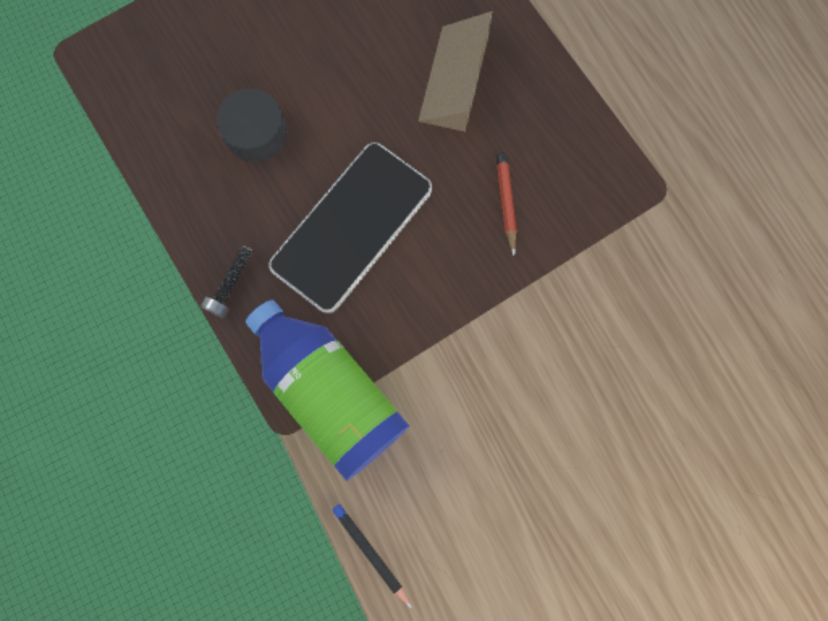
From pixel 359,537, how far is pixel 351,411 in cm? 11 centimetres
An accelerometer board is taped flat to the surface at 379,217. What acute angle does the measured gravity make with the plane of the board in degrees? 90 deg
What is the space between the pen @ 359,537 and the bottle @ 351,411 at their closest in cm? 3 centimetres
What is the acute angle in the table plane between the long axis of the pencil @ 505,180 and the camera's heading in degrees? 1 deg
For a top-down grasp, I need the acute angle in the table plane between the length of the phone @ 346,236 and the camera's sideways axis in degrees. 52 deg
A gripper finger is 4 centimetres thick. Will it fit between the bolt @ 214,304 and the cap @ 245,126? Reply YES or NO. YES
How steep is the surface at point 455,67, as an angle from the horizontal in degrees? 42 deg
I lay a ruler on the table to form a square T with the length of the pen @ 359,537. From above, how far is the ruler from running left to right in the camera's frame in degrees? 35 deg
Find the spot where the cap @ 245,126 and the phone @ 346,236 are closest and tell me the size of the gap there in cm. 6 centimetres
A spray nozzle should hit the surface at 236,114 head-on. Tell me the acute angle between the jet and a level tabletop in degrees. 90 deg
